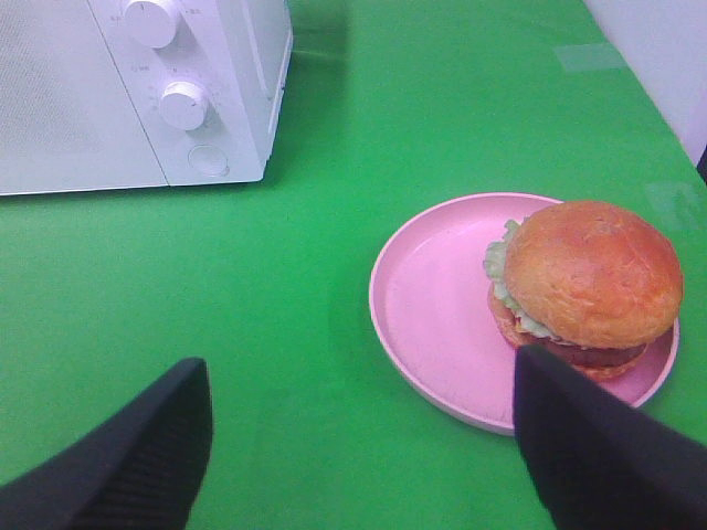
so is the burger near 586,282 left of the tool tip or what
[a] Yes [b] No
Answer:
b
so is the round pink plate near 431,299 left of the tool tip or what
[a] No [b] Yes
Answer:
a
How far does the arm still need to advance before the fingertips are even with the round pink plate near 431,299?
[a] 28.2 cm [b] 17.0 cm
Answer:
a
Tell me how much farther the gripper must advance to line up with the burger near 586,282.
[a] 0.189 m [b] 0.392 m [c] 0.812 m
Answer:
a
